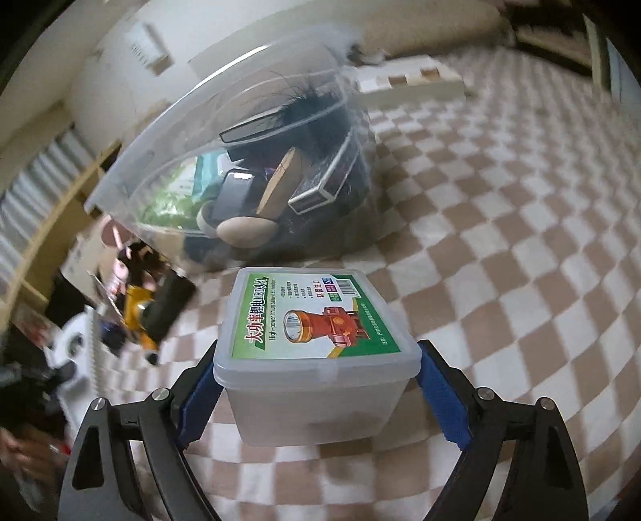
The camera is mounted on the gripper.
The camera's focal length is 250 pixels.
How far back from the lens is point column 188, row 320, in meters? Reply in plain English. Point column 188, row 320 has a depth from the camera of 0.286m.
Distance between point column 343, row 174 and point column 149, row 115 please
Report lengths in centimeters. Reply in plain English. The 3D distance between point column 343, row 174 and point column 149, row 115 comes to 123.8cm.
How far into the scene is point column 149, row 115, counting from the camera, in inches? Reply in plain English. From the viewpoint of this photo, point column 149, row 115 is 30.5in away.
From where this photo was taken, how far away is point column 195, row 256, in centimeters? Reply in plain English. Point column 195, row 256 is at a depth of 31.1cm.
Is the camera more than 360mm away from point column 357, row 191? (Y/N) N
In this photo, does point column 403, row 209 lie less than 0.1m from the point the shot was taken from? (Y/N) N
